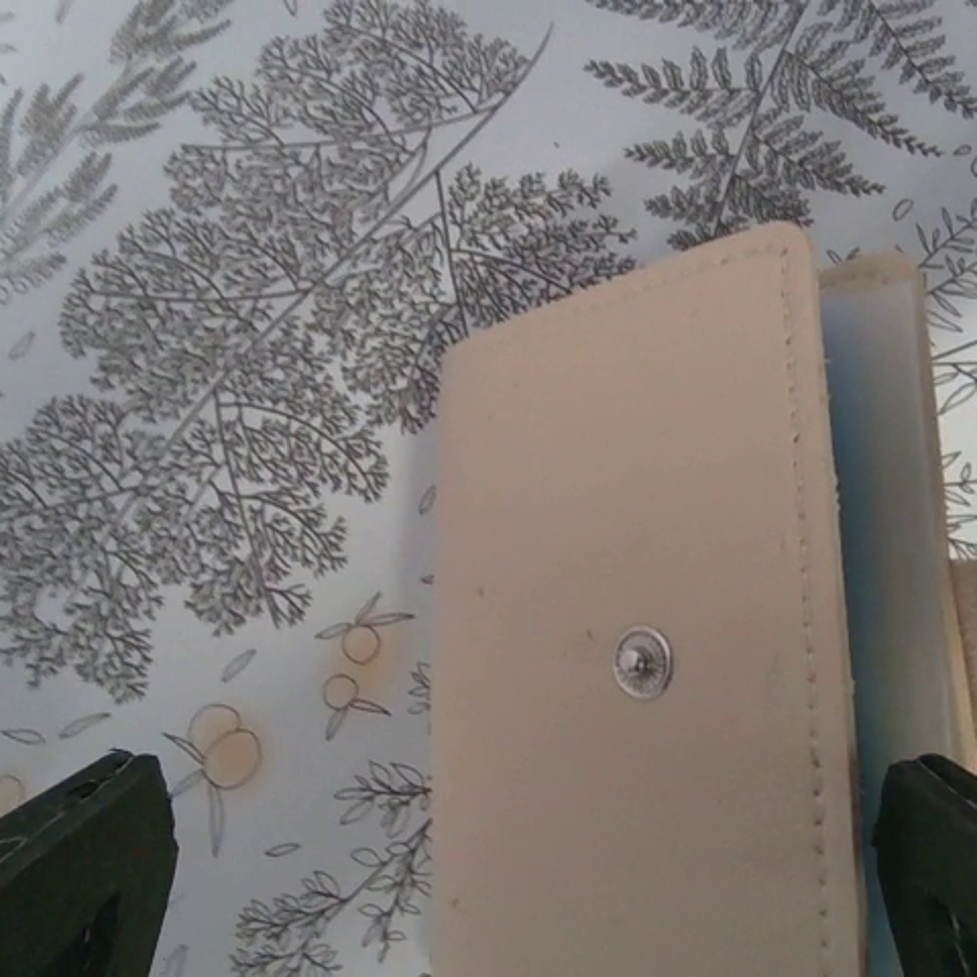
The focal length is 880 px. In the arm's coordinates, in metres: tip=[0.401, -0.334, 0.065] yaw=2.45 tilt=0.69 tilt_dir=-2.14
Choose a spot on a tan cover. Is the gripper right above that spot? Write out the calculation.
Tan cover: pixel (648, 823)
Spot straight below the gripper: (545, 786)
Offset right in the image ≈ 0.013 m
Offset up in the image ≈ -0.003 m
Image right, in the arm's axes = (cos(yaw), sin(yaw)) = (cos(2.45), sin(2.45)) = (-0.770, 0.638)
Image up, in the arm's axes = (-sin(yaw), cos(yaw)) = (-0.638, -0.770)
Move = offset right × image right + offset up × image up = 0.013 × (-0.770, 0.638) + (-0.003) × (-0.638, -0.770) = (-0.008, 0.011) m
Goal = tip + move = (0.401, -0.334) + (-0.008, 0.011) = (0.393, -0.323) m
Distance to move = √((-0.008)² + 0.011²) = 0.014 m
Lined up (within 0.02 m)? 0.014 < 0.02, so yes
